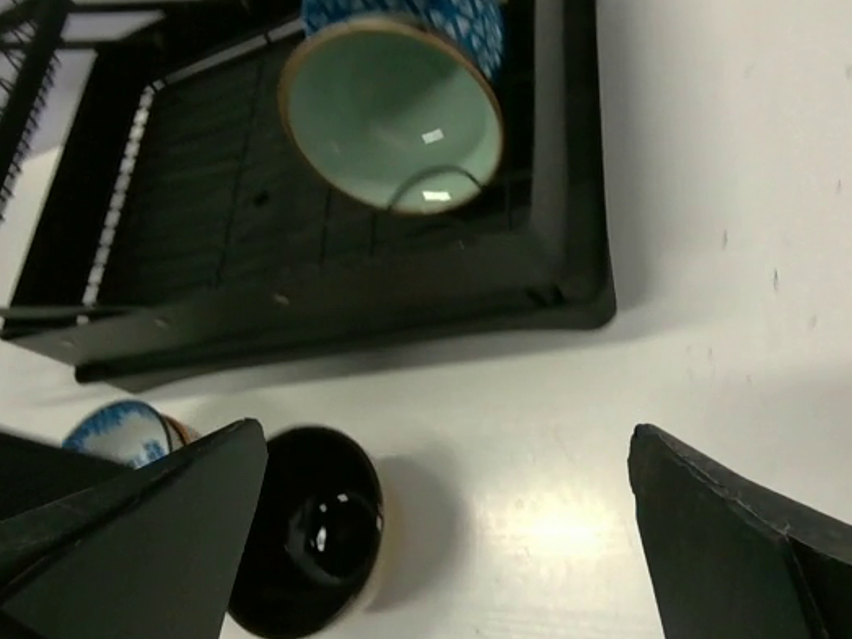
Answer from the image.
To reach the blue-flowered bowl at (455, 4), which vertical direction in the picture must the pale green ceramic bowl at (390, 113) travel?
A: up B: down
A
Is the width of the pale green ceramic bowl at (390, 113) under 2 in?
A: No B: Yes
A
